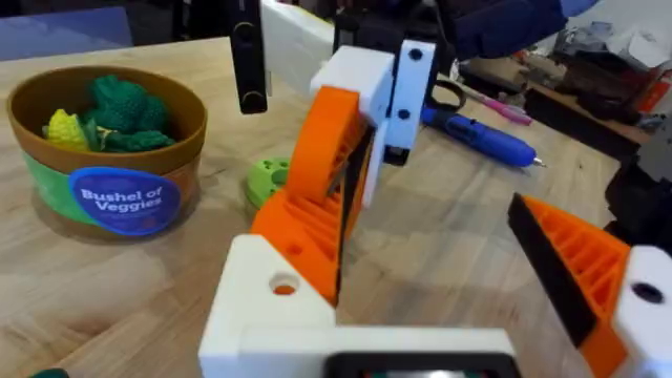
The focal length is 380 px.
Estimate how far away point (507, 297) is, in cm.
40.1
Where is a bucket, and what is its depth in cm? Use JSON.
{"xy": [110, 193], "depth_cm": 27.7}
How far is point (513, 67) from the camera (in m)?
1.69
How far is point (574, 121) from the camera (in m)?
1.81
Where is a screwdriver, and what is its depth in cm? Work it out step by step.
Pixel: (484, 138)
Edge pixels: (479, 150), (489, 126)
Span in pixels = sqrt((489 - 479)^2 + (150 - 126)^2) = 26 px
Actual span ≈ 4.3 cm
Distance from the camera = focal length * actual span / span in pixels = 380 * 4.3 / 26 = 62.8 cm
